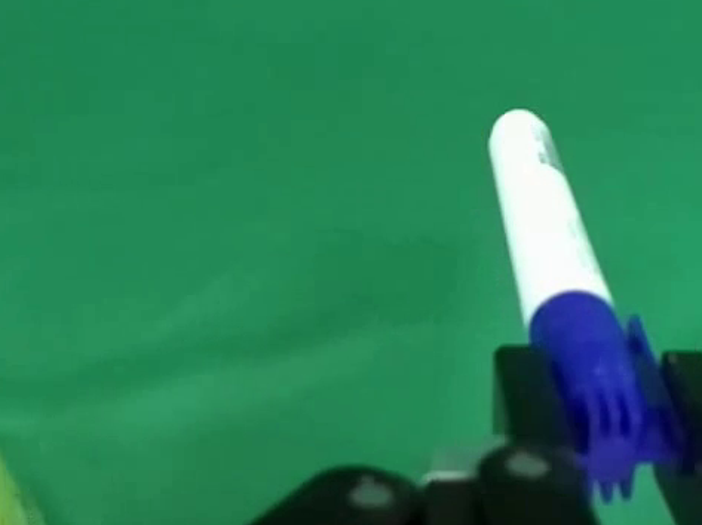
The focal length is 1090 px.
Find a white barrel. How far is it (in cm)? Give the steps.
Pixel: (551, 252)
Edges: (504, 222), (575, 202)
Apparent size = √((575 − 504)² + (222 − 202)²) = 74 px
Physical size ≈ 1.4 cm
Depth = focal length × physical size / apparent size = 1090 × 1.4 / 74 = 20.6 cm
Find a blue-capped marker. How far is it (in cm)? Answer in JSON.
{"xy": [597, 353], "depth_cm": 16.6}
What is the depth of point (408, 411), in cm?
31.8
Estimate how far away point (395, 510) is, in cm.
11.8
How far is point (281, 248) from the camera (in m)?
0.332
